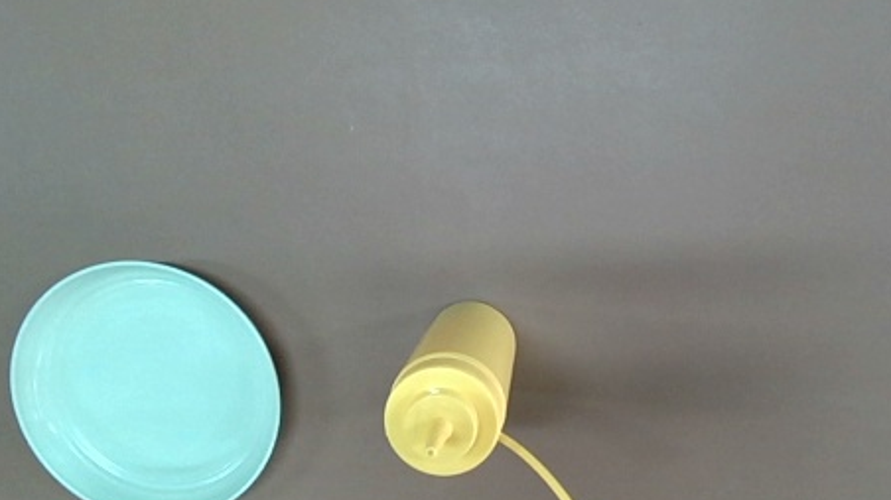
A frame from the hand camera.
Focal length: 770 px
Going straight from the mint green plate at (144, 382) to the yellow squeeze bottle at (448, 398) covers 30 centimeters.
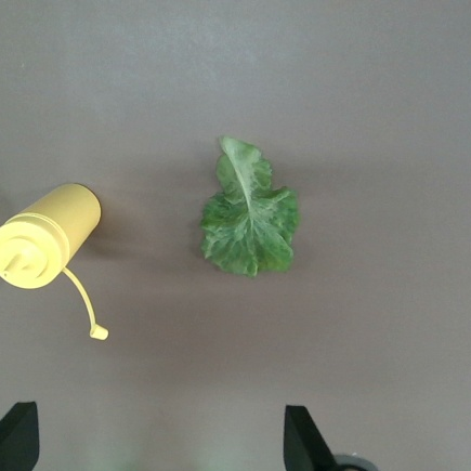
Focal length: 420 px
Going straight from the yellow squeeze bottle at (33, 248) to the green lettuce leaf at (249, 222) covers 25 centimeters.
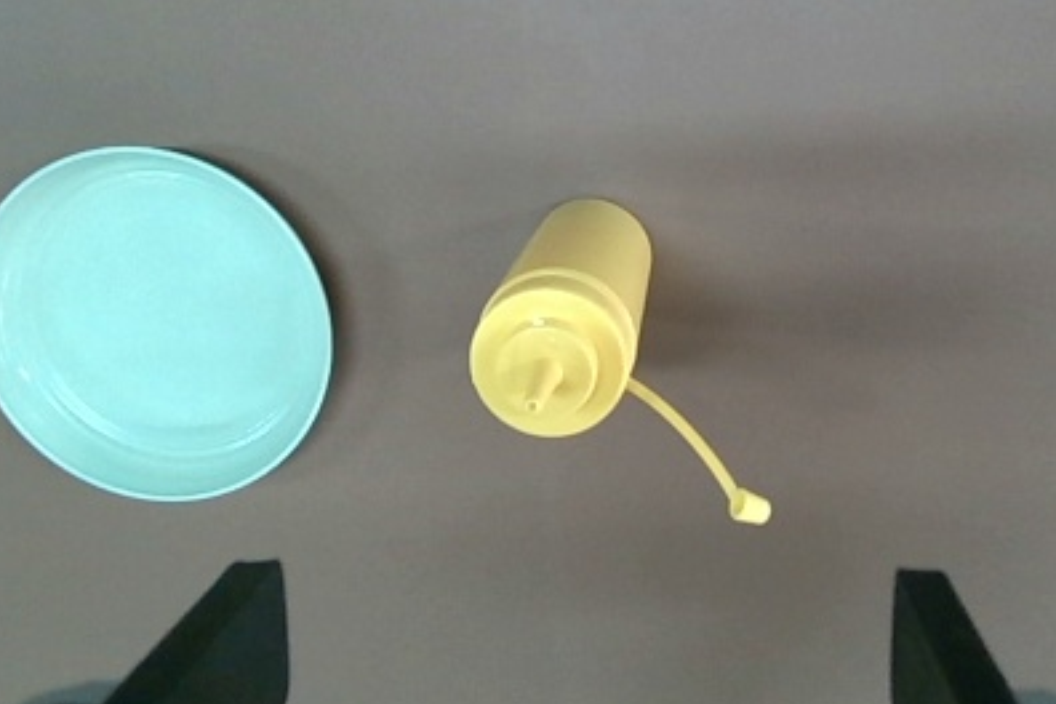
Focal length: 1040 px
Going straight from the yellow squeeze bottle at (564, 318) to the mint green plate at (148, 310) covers 30 centimeters.
